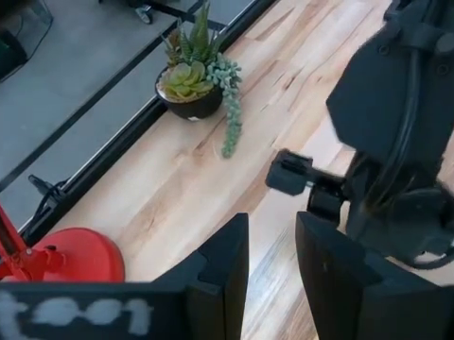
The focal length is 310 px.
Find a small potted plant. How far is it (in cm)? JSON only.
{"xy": [200, 79], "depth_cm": 41.6}
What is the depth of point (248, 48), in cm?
53.2
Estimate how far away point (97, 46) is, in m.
2.180
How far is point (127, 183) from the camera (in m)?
0.440
